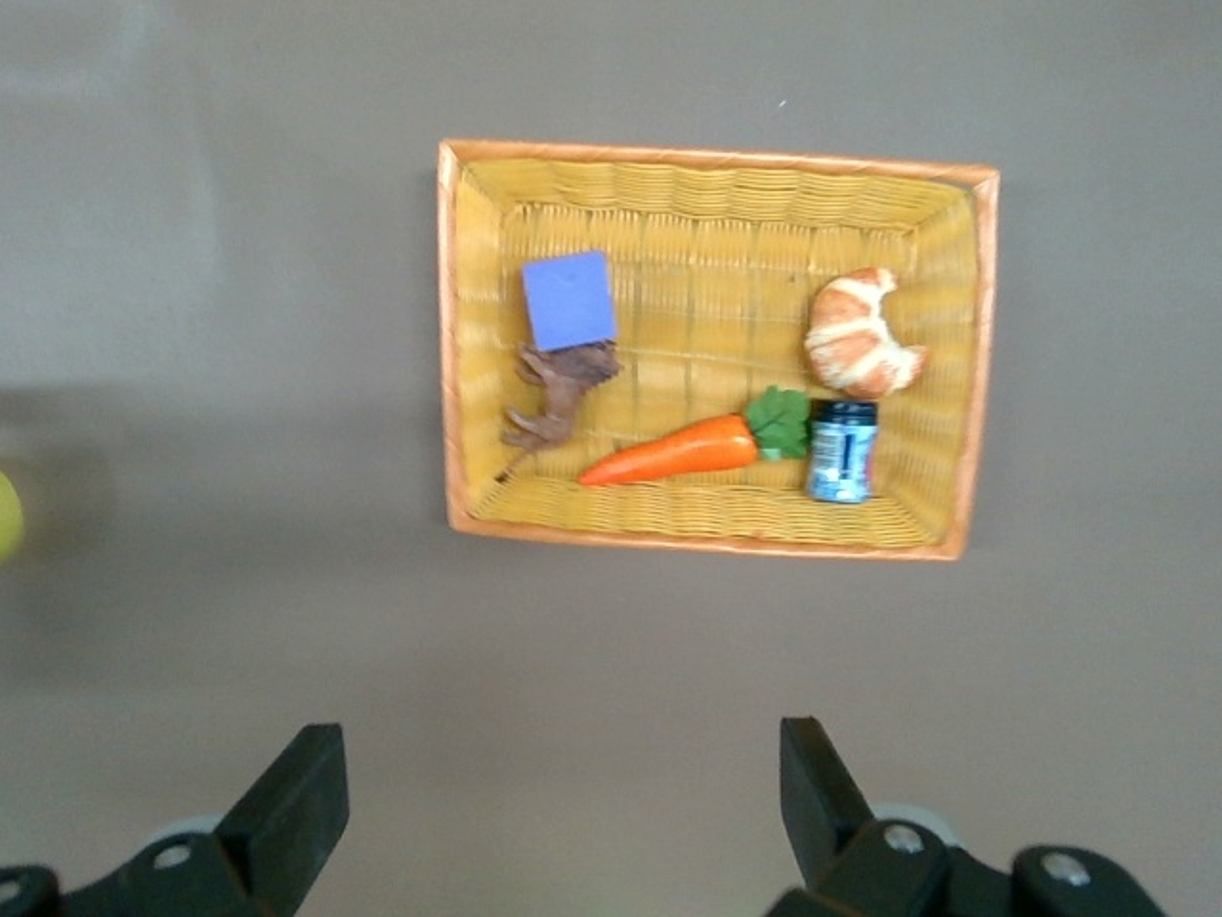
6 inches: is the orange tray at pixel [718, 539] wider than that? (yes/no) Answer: Yes.
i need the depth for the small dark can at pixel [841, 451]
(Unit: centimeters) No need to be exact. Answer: 56 centimeters.
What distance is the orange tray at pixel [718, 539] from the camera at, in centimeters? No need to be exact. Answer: 56 centimeters.
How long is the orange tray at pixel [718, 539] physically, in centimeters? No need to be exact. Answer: 40 centimeters.
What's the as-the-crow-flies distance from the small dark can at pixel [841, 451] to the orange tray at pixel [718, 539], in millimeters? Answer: 115 millimeters.
